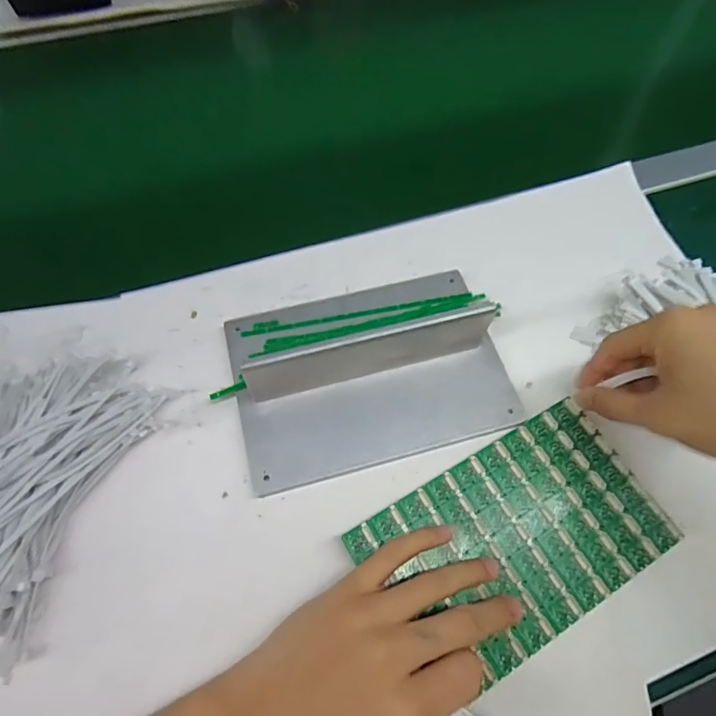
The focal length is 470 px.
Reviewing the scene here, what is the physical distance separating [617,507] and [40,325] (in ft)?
1.41

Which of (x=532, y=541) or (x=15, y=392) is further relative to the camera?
(x=15, y=392)

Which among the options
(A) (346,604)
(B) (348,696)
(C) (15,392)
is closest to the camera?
(B) (348,696)

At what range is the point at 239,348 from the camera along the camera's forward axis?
14.15 inches

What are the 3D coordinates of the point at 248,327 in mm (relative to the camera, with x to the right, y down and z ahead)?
(-86, -24, 367)

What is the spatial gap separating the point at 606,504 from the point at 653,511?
0.03 m

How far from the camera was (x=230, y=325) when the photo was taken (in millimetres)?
367

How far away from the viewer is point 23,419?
12.43 inches

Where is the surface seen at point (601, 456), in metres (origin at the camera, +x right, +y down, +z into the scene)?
(0.168, 0.068, 0.323)

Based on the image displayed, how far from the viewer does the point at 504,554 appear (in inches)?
11.58

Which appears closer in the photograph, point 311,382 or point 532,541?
point 532,541

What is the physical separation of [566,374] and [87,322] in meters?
0.38

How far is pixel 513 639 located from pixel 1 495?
1.044ft

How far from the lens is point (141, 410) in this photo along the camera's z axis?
0.33 meters

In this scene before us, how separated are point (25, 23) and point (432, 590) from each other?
0.80 m

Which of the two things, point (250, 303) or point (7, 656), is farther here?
point (250, 303)

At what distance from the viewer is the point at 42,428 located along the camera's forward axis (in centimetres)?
30.8

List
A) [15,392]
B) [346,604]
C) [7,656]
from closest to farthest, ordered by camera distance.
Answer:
[346,604] < [7,656] < [15,392]

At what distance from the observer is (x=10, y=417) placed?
318 millimetres

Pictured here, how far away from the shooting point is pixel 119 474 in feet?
1.04

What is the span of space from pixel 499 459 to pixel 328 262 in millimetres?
214

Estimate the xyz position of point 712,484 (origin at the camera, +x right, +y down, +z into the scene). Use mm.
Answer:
(305, 109, 403)

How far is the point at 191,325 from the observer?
375 mm
